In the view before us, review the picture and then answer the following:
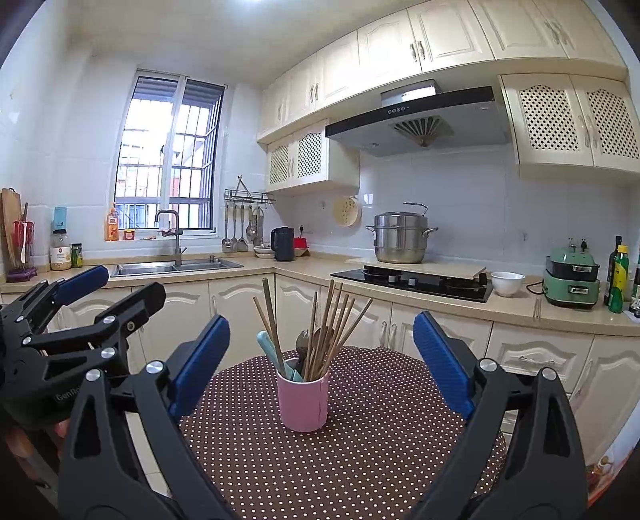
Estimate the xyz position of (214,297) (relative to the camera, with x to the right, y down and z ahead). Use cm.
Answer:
(-57.1, 26.8, 121.8)

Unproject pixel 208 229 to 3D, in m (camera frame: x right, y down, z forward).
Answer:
(-0.893, -0.149, 1.814)

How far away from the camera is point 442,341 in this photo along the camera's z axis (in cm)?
9.5

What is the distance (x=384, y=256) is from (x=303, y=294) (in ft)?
1.528

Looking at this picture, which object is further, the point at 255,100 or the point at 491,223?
the point at 255,100

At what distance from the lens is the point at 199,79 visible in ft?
5.140

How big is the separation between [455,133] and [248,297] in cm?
144.5

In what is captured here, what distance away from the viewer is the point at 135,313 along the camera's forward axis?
98mm

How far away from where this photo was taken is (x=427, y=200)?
133.6 cm

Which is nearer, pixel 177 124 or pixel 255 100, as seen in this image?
pixel 177 124

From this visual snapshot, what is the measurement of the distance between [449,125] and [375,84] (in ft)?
1.418

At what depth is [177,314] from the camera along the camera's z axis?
1064mm

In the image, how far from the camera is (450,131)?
102.2 cm

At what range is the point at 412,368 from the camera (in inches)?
20.18

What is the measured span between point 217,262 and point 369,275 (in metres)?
0.993

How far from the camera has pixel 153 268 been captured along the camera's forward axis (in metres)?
1.194

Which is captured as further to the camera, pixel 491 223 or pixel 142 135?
pixel 142 135
